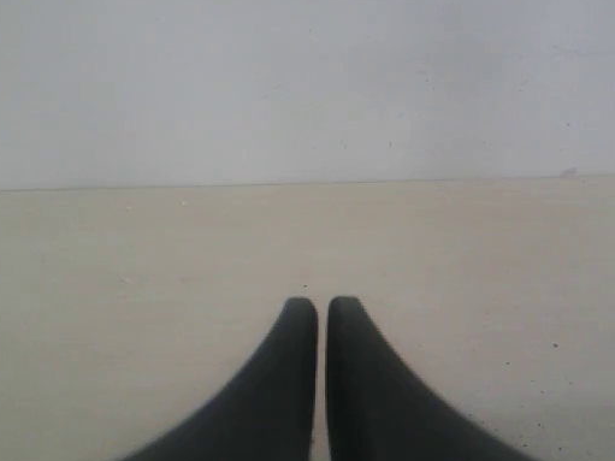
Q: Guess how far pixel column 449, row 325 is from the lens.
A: 462 mm.
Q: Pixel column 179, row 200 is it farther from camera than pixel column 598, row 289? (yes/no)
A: Yes.
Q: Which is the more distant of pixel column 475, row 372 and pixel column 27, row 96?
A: Pixel column 27, row 96.
